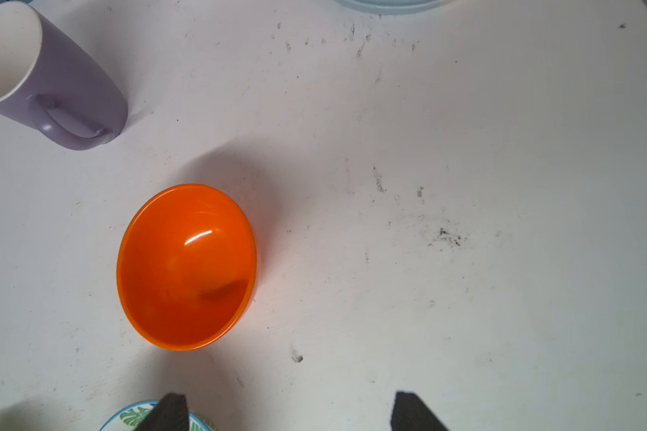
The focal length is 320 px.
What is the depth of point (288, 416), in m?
0.252
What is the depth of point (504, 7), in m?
0.261
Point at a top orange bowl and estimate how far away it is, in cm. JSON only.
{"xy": [187, 251], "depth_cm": 27.5}
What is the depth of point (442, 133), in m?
0.258
